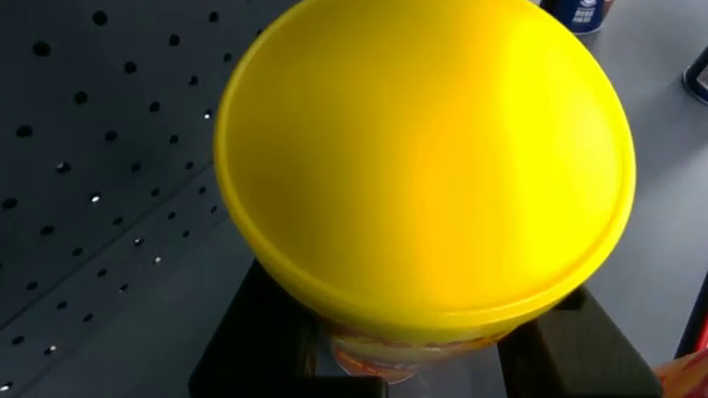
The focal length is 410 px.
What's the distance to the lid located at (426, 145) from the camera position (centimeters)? 6.7 centimetres.
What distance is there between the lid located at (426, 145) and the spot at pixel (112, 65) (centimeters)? 17.8 centimetres.
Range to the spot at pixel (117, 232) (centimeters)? 24.2 centimetres.
